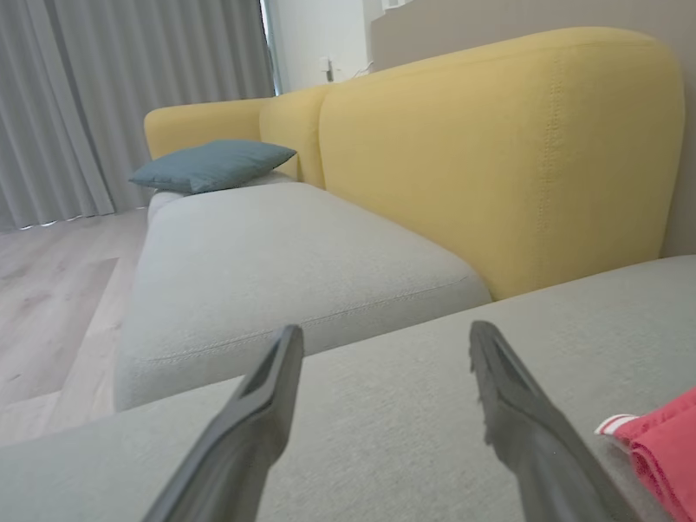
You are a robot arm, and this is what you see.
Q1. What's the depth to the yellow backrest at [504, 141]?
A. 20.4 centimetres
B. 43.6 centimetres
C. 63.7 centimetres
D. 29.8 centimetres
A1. C

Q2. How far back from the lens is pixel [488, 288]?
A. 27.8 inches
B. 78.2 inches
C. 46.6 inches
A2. A

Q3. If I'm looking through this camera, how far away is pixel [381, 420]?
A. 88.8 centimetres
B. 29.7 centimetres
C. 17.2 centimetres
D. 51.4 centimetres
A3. B

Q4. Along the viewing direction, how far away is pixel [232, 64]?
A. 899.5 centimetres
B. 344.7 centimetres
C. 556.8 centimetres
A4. B

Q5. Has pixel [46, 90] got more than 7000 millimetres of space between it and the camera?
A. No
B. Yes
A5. A

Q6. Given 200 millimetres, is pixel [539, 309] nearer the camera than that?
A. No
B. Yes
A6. A

